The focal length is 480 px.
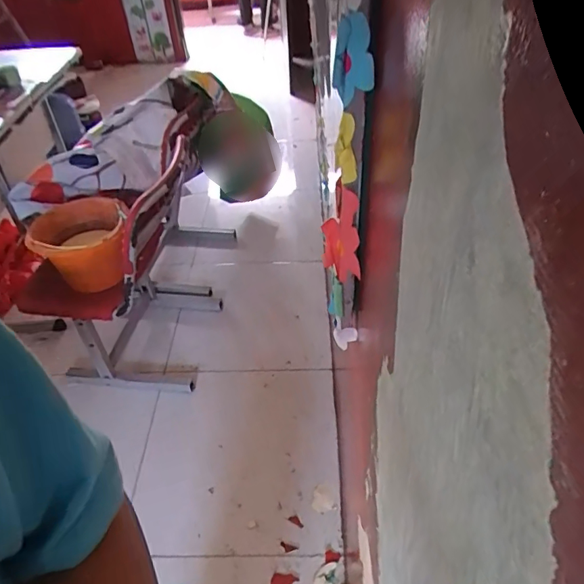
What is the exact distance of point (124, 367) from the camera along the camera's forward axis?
1649 millimetres

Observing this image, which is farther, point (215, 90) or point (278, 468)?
point (215, 90)

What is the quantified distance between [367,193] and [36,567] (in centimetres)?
50.7

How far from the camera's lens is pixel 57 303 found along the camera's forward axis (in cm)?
132.5

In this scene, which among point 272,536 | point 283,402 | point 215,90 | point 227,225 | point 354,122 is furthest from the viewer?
point 227,225

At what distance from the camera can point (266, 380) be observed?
5.516 ft

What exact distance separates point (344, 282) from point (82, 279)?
2.878ft

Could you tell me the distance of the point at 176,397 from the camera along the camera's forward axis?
1609 millimetres

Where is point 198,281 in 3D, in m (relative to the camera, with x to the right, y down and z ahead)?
(-0.411, -0.045, 2.088)

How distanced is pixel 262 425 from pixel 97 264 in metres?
0.712

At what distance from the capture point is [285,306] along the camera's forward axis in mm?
1962

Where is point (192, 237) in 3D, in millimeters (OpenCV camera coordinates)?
(-494, -272, 2357)

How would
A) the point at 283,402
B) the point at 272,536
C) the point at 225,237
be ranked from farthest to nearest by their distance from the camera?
the point at 225,237
the point at 283,402
the point at 272,536

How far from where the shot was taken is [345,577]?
117.9 centimetres

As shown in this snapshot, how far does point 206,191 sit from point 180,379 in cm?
136.2

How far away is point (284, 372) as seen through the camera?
1.690 meters

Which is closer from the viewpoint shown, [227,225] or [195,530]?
[195,530]

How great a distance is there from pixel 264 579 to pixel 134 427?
59.6cm

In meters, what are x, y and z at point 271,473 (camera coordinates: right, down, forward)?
(-0.060, 0.532, 1.394)

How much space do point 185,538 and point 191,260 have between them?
1186 millimetres

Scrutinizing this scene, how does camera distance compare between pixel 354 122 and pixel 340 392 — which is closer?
pixel 354 122

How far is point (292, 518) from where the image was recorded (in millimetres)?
1301

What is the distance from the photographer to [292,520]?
1.296 m
